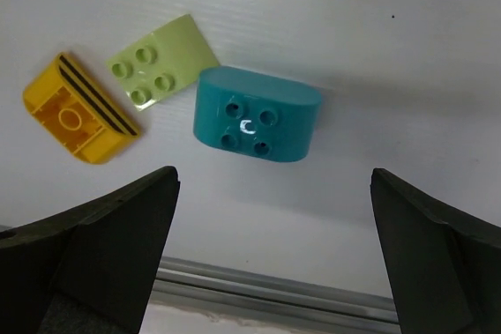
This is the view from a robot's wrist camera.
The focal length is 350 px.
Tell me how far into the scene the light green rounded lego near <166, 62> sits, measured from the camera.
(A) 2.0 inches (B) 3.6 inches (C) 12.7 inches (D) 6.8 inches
(D) 6.8 inches

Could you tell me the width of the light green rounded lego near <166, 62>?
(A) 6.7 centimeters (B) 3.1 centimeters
(B) 3.1 centimeters

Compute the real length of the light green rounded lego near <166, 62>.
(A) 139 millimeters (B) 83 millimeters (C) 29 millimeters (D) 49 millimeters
(D) 49 millimeters

